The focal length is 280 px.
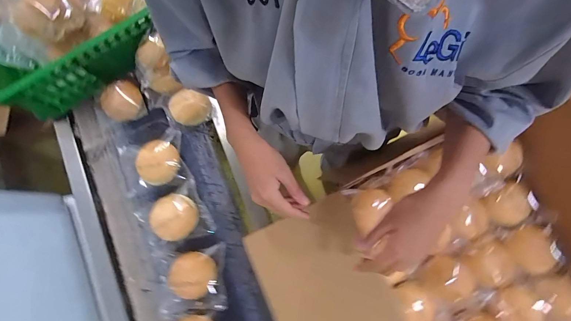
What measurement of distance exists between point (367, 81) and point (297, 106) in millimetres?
68

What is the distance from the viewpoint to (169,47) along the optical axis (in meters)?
0.34

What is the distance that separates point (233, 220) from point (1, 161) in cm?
106.5

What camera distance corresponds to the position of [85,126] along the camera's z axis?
2.287 ft

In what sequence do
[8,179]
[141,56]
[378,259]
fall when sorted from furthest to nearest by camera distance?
1. [8,179]
2. [141,56]
3. [378,259]

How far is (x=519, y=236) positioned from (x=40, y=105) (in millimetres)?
1124

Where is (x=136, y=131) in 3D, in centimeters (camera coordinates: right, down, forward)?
(-36.1, -7.1, 68.8)

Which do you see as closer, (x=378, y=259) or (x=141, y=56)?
(x=378, y=259)

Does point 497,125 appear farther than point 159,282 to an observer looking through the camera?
No

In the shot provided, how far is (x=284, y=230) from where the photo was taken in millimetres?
461

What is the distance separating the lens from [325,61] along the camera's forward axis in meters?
0.21

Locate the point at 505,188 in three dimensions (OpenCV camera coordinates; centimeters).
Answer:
(47.4, 6.1, 60.6)

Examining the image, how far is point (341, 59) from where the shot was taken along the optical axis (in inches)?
8.26

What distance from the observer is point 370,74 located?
0.730ft

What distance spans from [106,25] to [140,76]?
0.14m

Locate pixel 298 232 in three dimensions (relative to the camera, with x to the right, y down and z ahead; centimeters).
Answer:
(2.1, 11.6, 45.4)

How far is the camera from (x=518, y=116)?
0.33 meters

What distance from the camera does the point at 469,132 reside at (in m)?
0.33

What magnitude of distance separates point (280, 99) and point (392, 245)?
20.9 centimetres

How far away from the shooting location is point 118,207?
26.44 inches

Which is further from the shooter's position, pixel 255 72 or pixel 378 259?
pixel 378 259

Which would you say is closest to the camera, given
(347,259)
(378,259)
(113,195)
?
(378,259)

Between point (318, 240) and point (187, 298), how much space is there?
1.147 ft
